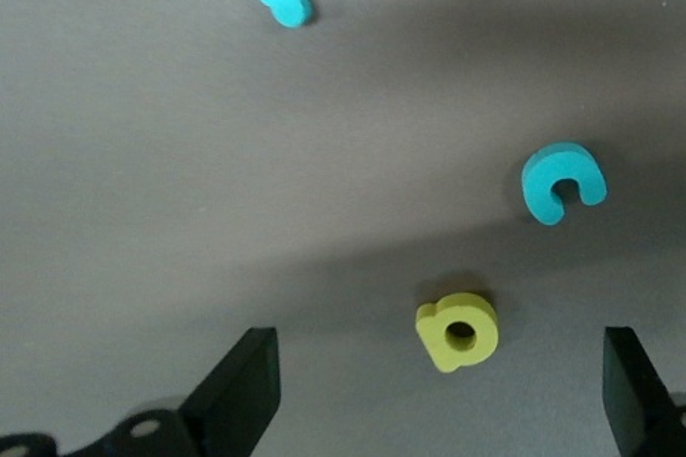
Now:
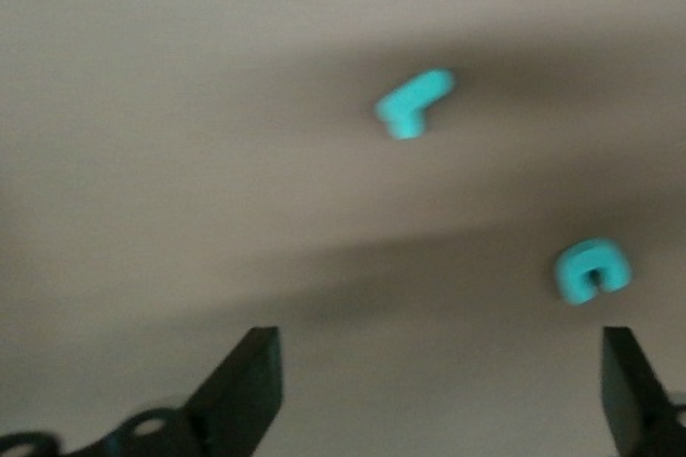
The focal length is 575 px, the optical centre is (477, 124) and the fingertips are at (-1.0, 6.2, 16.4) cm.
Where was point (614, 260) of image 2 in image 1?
[590, 165]
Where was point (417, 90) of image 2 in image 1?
out of view
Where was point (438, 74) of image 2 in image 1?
out of view
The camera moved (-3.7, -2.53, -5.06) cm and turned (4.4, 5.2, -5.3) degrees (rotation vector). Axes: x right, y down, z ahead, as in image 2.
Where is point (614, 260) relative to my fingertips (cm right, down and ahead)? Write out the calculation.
Match in image 1: (590, 165)
Lens distortion: small
Corrected for the turn = (590, 165) rotated by (-4.4, -5.2, 5.3) degrees = (531, 217)
Disparity in x = 531 − 614 = -83 px
Pixels from centre = 531 − 477 = 54 px
Depth = (focal length × move right − pixels from centre × move ahead) ÷ disparity = (575 × (-3.7) − 54 × (-5.06)) ÷ (-83) = (-2127.5 − (-273.24)) ÷ (-83) = -1854.26 ÷ (-83) = 22.3 cm
Right of the camera = (x − centre x) × depth ÷ focal length = (614 − 477) × 22.3 ÷ 575 = 5.3 cm
Down from the camera = (y − centre y) × depth ÷ focal length = (260 − 124) × 22.3 ÷ 575 = 5.3 cm
From the fingertips = (right, down, depth) − fingertips = (5.3, 5.3, 22.3) − (-1.0, 6.2, 16.4) = (6.3, -0.9, 5.9) cm
If I closed now, would that point be between the fingertips? no
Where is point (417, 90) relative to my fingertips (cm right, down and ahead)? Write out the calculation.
Match in image 1: out of view, so can't triangulate
Depth by eye ≈ 20.1 cm
Right of the camera = (x − centre x) × depth ÷ focal length = (417 − 477) × 20.1 ÷ 575 = -2.1 cm
Down from the camera = (y − centre y) × depth ÷ focal length = (90 − 124) × 20.1 ÷ 575 = -1.2 cm
From the fingertips = (right, down, depth) − fingertips = (-2.1, -1.2, 20.1) − (-1.0, 6.2, 16.4) = (-1.1, -7.4, 3.7) cm
If I closed now, would that point be between the fingertips? no
